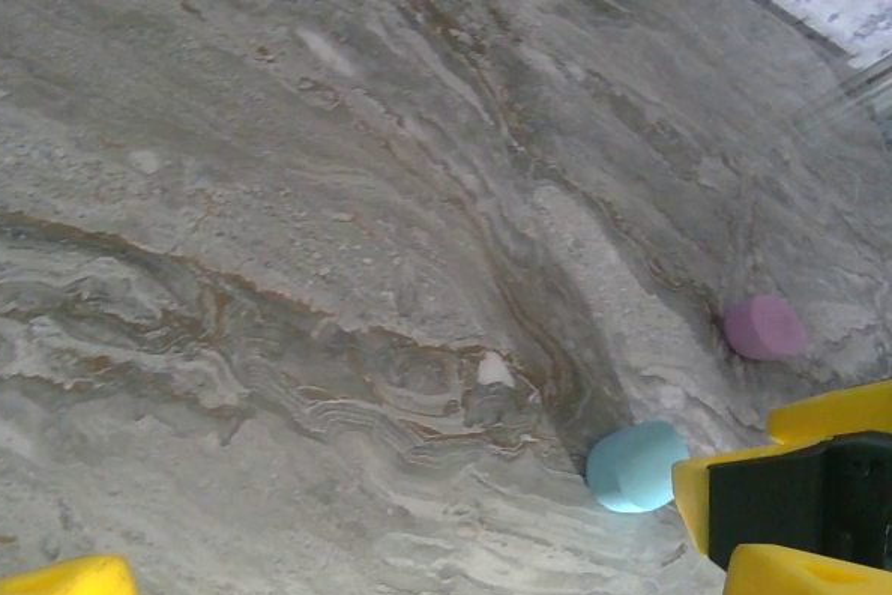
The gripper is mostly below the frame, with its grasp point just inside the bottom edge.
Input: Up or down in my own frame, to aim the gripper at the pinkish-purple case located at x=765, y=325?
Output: Down
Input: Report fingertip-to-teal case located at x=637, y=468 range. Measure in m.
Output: 0.222 m
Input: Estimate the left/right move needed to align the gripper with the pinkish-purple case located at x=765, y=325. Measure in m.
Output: Right by 0.223 m
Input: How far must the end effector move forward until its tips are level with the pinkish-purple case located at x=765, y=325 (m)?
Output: 0.291 m
